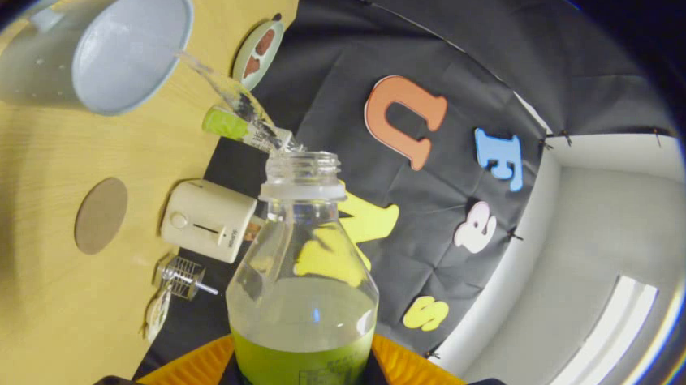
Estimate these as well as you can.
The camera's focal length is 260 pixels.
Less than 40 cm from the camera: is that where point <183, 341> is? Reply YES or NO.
NO.
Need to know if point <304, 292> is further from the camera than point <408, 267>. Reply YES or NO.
NO.
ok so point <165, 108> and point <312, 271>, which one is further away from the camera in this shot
Point <165, 108>.
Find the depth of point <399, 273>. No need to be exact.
95 cm.
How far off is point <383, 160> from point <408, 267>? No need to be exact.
48 cm.
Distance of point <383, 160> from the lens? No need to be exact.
82 cm.
